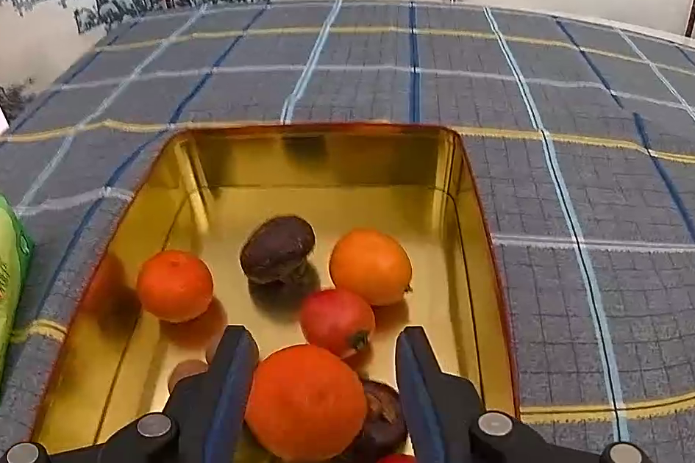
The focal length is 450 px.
Q: Could a parallel gripper set to 0.02 metres close around the large orange at pixel (367,263)?
A: no
Q: I want to know how far the large orange at pixel (367,263) is from the camera. Report lengths in metres. Round it.
A: 0.21
